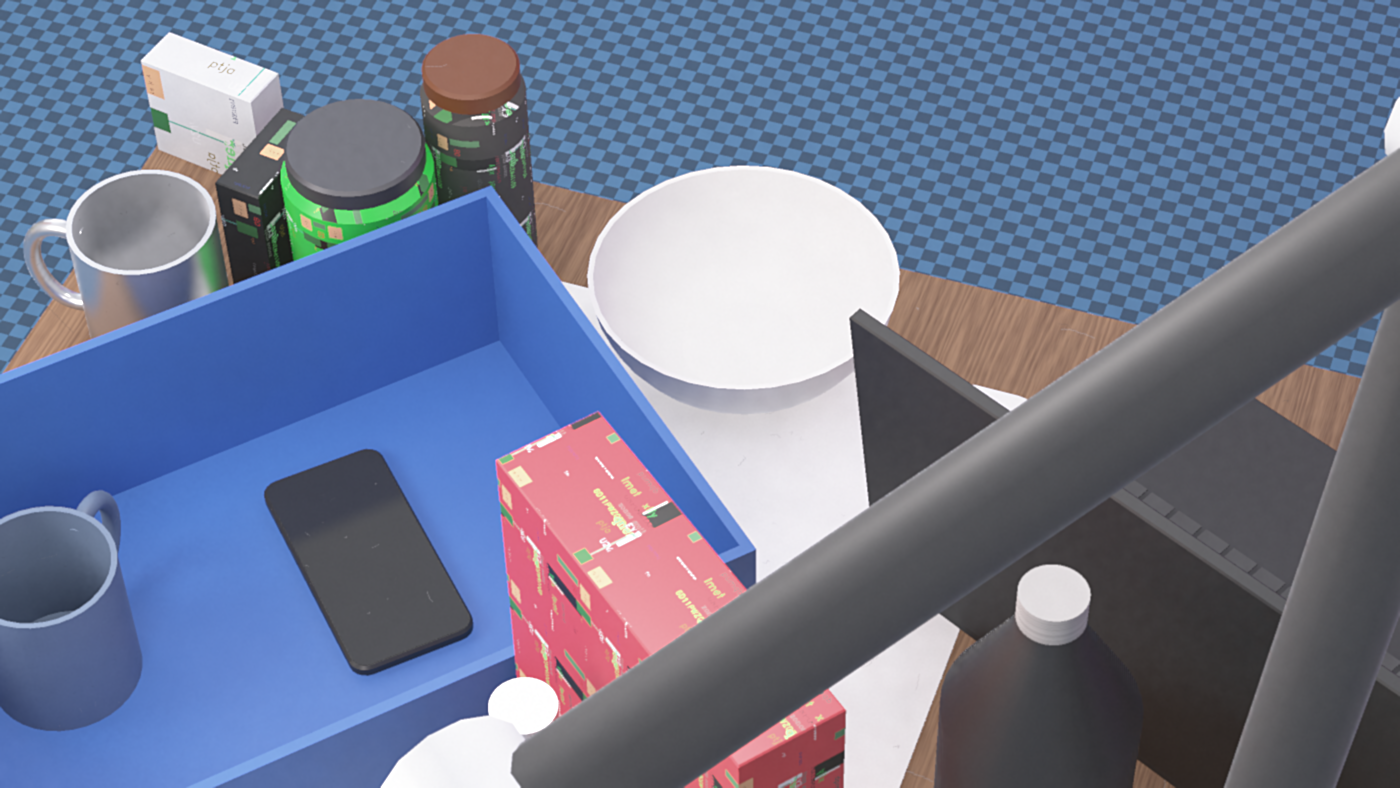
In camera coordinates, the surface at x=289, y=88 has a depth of 2.9 m.
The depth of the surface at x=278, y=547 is 1.7 m.
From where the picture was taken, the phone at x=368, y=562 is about 1.7 m away.
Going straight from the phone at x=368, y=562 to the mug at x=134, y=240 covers 0.3 m.
